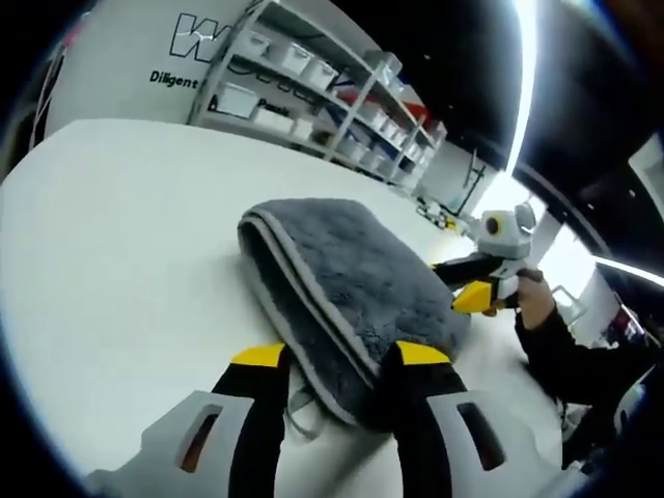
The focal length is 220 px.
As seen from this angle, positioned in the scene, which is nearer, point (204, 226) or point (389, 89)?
point (204, 226)

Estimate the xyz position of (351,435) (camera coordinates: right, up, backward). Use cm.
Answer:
(0.9, -10.9, -9.4)

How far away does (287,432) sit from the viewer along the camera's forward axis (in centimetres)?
8.3

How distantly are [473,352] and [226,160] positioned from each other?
1.739 ft

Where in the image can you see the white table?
(113,240)

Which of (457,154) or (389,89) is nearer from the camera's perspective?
(389,89)

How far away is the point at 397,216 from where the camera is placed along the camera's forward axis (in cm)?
69.5

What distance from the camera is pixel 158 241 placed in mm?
138

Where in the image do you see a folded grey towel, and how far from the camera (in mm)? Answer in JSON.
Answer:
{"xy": [349, 274], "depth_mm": 137}

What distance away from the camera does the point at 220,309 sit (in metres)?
0.128

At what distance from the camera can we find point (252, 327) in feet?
0.430

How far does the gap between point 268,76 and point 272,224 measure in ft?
8.496

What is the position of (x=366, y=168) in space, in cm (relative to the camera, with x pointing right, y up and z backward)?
(46.4, 118.6, -310.0)

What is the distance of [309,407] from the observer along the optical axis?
10.2 cm

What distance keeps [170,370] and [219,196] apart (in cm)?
22.2

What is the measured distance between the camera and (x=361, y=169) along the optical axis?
12.398 feet

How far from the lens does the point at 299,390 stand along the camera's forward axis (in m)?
0.109

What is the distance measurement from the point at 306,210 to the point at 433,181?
652.8 cm

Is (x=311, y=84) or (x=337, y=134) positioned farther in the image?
(x=337, y=134)
